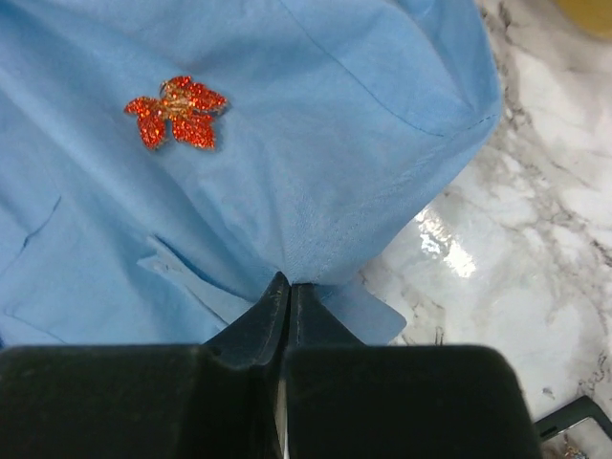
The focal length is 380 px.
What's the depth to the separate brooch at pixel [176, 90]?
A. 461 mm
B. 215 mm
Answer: B. 215 mm
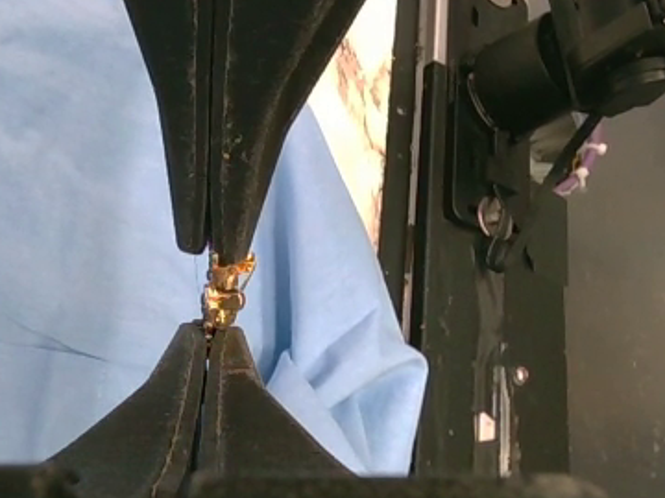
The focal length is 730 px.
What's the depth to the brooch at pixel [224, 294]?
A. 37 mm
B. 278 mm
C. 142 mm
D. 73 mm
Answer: C. 142 mm
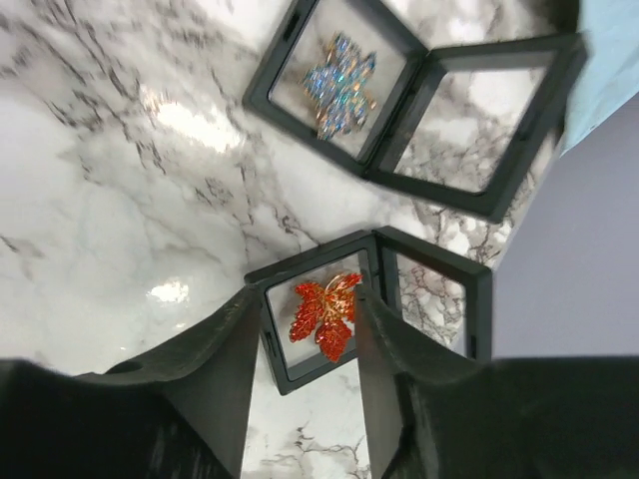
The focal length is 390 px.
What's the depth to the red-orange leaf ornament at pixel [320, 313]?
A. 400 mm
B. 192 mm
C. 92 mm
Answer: B. 192 mm
